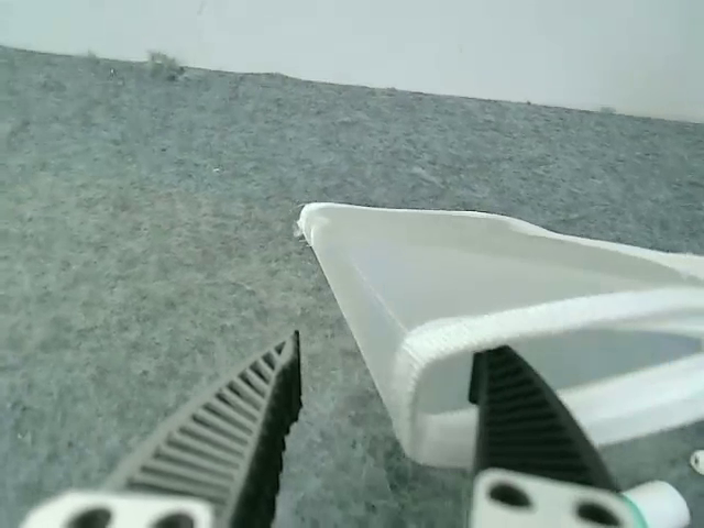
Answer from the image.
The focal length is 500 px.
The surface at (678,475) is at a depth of 22.9 cm.
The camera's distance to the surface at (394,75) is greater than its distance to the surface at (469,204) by 10.9 cm.
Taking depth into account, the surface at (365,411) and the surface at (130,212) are 21.4 cm apart.
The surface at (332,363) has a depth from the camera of 26.3 cm.
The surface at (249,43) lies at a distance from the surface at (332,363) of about 34.0 cm.
